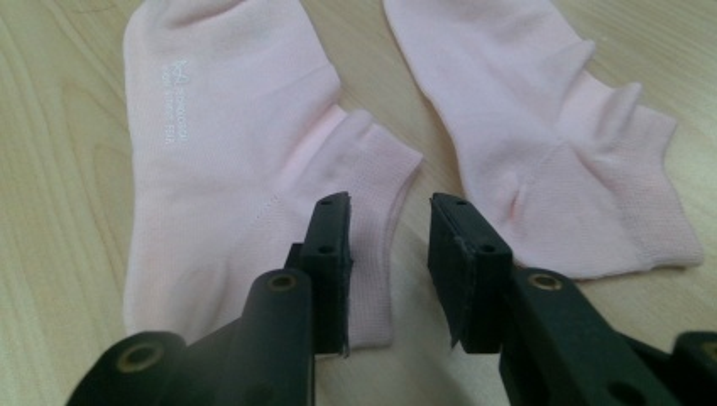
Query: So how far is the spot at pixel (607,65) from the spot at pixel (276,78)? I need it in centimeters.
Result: about 14.8 cm
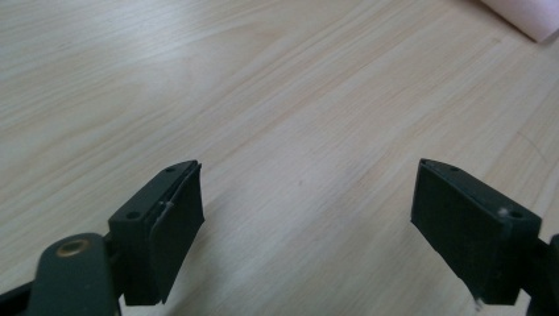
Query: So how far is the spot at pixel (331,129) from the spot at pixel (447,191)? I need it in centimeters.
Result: about 6.8 cm
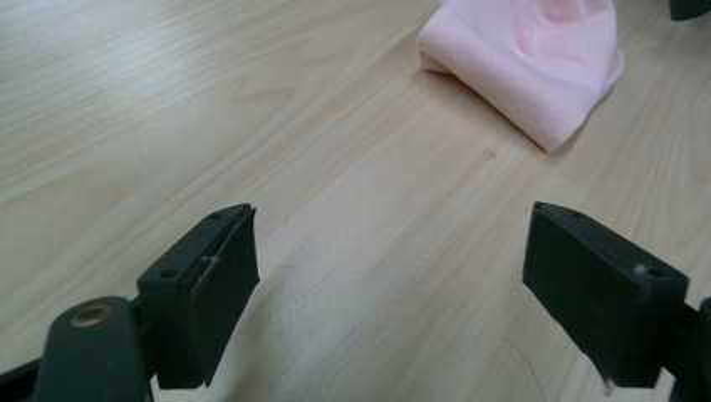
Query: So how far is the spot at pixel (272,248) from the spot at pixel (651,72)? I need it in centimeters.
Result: about 23.9 cm
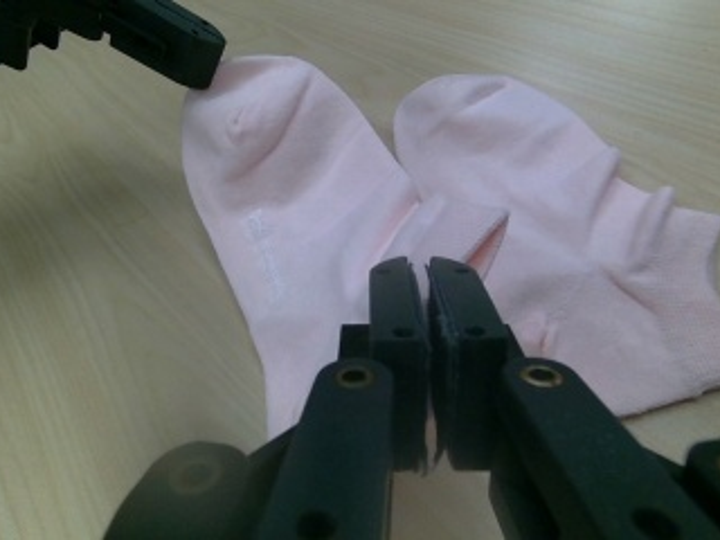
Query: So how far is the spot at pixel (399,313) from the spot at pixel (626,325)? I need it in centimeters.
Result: about 10.7 cm
